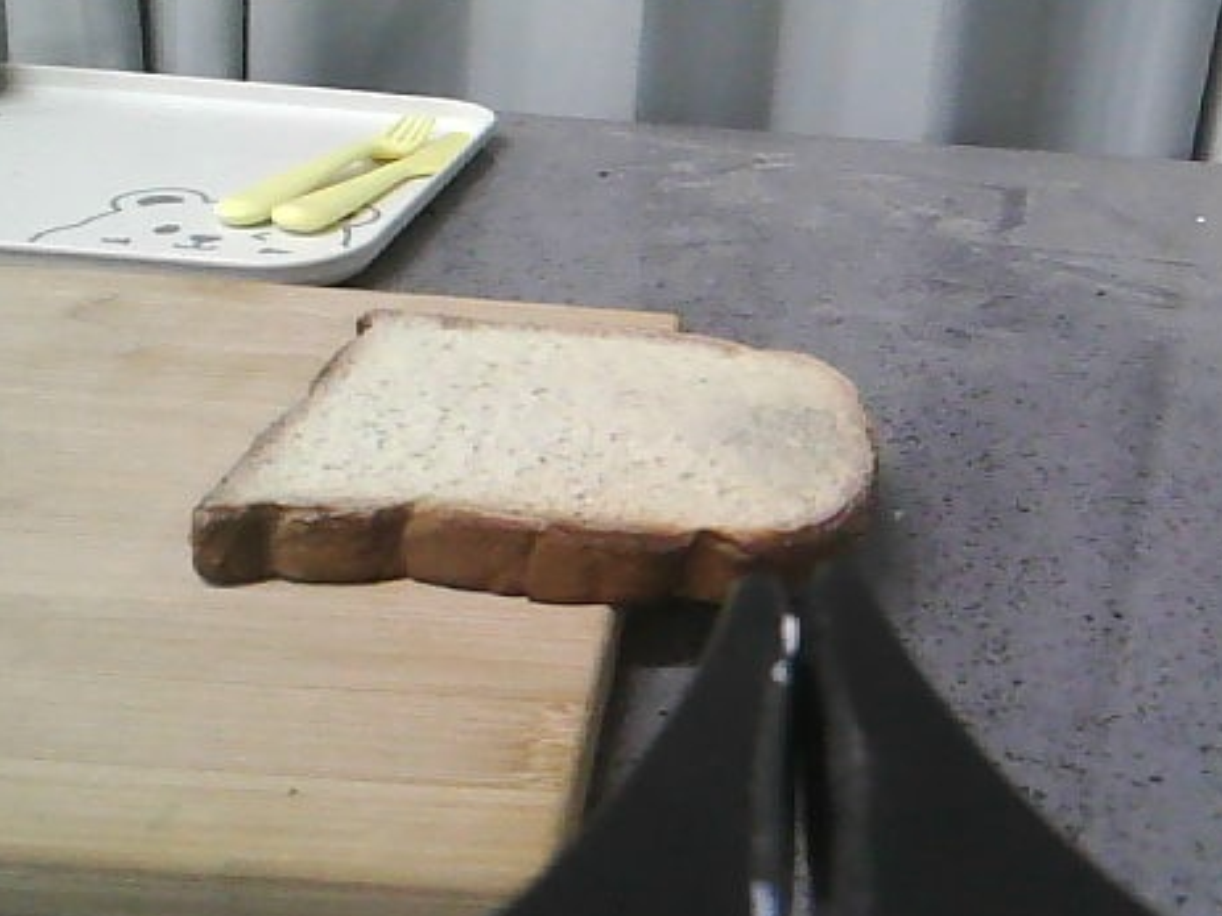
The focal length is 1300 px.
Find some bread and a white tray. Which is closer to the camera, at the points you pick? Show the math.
Bread: at (563, 458), depth ~ 29.2 cm
White tray: at (109, 159), depth ~ 58.1 cm
Depths: 29.2 < 58.1
Closer to the camera: bread
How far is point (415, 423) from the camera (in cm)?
30.2
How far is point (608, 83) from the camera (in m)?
0.757
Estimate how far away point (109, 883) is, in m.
0.199
